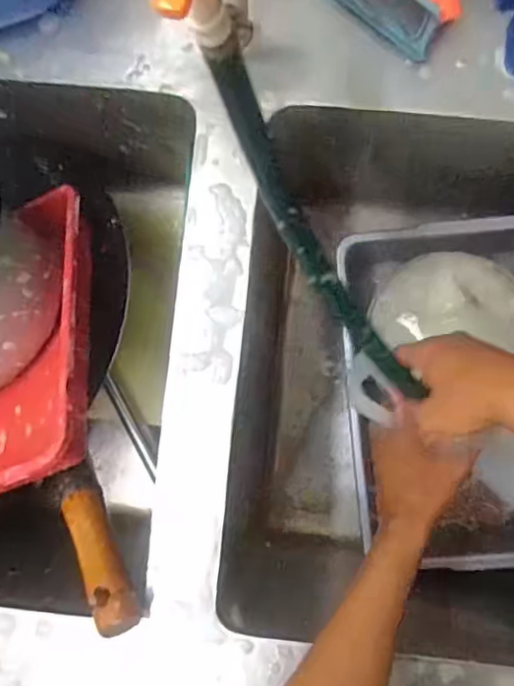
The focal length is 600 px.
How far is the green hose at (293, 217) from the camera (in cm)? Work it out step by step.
Edges: (218, 57), (408, 399)
True size ≈ 28.3 cm
Apparent size = √((408 - 218)² + (399 - 57)²) = 391 px
Distance from the camera = focal length × true size / apparent size = 600 × 28.3 / 391 = 43.4 cm
